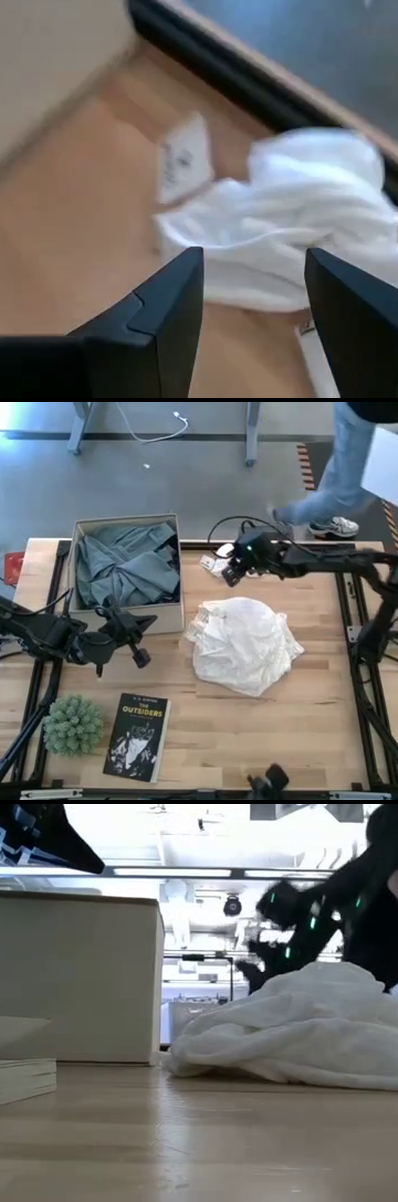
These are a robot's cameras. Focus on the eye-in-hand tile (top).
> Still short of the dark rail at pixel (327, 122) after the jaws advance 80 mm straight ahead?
yes
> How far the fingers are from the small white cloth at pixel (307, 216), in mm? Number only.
73
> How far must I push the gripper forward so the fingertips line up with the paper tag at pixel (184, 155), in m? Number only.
0.123
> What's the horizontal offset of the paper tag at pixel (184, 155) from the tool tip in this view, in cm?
3.5 left
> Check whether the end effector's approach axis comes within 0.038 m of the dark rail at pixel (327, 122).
no
